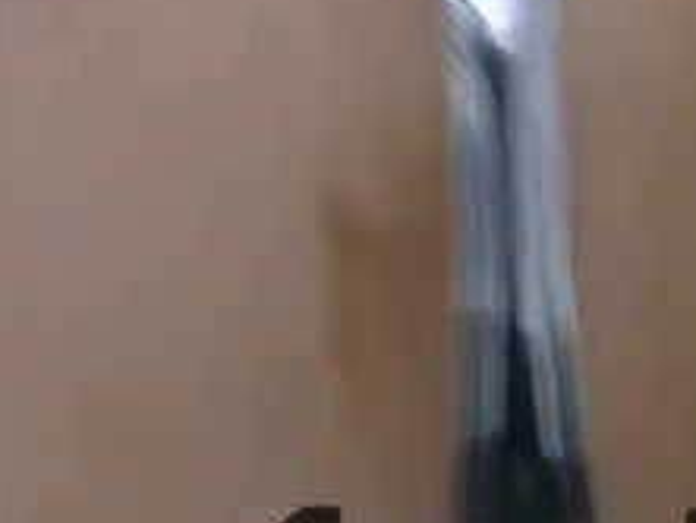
camera range to the spot at pixel (303, 92)	4.5 inches
the spot at pixel (420, 508) z-depth	4.6 inches
the spot at pixel (455, 357) camera depth	4.5 inches
line length the spot at pixel (681, 146) to the spot at pixel (303, 92)	1.6 inches
the spot at pixel (388, 26) depth	4.5 inches
